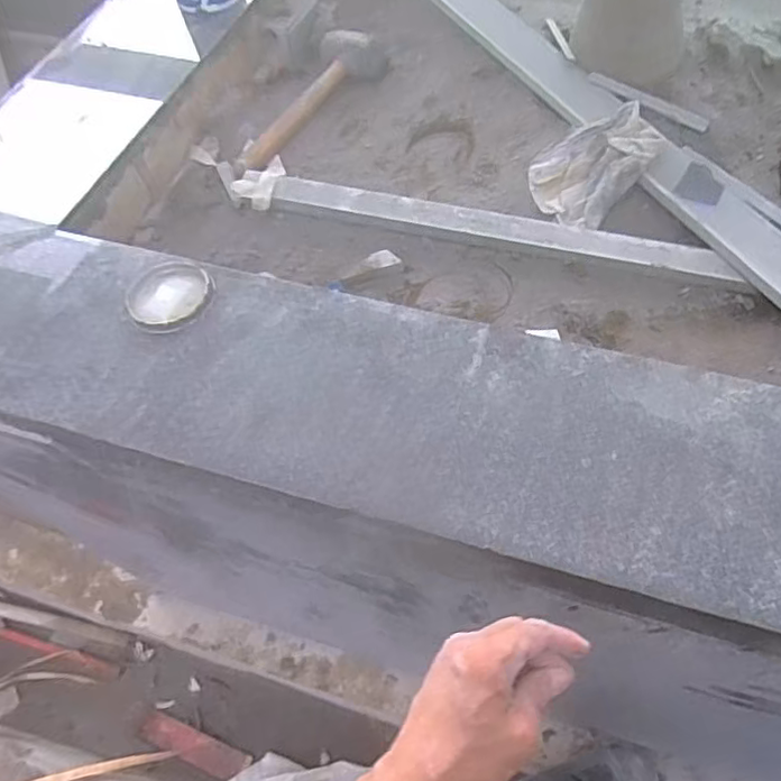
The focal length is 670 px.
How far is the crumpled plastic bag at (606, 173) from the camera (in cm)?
90.0
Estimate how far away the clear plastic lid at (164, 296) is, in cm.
71.2
